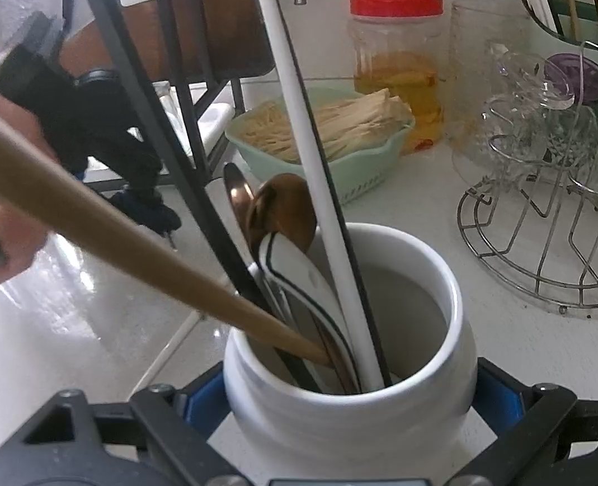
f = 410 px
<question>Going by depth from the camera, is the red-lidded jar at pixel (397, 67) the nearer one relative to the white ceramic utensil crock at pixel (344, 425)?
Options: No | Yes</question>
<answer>No</answer>
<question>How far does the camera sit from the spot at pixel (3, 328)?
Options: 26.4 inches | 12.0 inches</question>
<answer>12.0 inches</answer>
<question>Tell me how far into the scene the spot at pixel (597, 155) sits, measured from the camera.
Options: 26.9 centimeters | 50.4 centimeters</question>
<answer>26.9 centimeters</answer>
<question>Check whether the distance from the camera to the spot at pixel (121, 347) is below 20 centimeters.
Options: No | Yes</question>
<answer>No</answer>
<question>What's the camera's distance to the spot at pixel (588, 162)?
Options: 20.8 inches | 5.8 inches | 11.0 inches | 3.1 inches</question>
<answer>11.0 inches</answer>
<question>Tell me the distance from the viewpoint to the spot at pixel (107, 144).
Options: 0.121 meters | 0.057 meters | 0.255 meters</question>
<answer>0.255 meters</answer>
